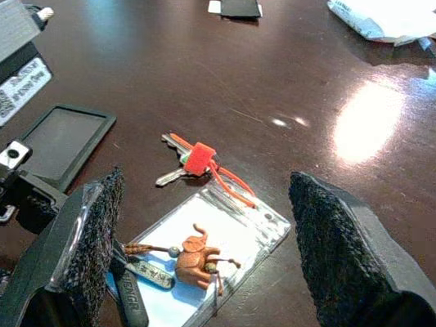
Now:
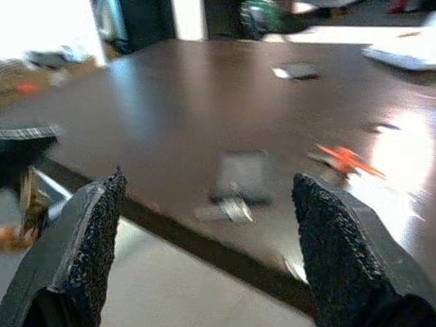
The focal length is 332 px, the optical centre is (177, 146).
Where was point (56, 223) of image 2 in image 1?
on the gripper
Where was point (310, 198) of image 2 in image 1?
on the gripper
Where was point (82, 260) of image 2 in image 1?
on the gripper
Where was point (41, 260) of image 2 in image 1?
on the gripper
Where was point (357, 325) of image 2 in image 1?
on the gripper
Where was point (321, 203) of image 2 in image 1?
on the gripper
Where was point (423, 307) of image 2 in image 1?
on the gripper
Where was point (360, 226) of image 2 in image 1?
on the gripper
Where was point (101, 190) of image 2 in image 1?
on the gripper
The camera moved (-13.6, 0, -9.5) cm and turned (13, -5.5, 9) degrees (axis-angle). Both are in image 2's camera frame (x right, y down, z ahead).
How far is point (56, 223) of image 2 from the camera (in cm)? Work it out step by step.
In image 1: it moves with the camera, so can't triangulate
Estimated depth: about 8.2 cm
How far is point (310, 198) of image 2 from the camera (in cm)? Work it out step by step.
In image 1: it moves with the camera, so can't triangulate
Estimated depth: about 10.0 cm
